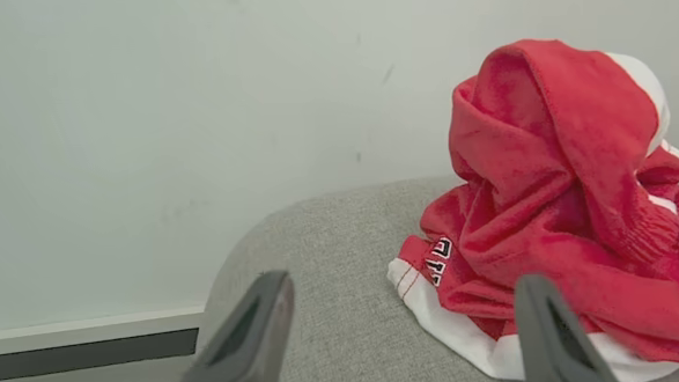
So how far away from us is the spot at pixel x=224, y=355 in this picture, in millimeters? 88 millimeters
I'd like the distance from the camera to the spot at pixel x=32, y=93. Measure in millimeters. 556 millimeters
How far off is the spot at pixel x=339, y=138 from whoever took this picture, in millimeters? 633 millimeters
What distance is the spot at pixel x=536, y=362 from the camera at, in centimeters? 8.3 centimeters
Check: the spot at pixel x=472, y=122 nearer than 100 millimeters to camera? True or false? false
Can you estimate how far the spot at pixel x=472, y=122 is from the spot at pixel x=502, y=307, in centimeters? 7.7 centimeters
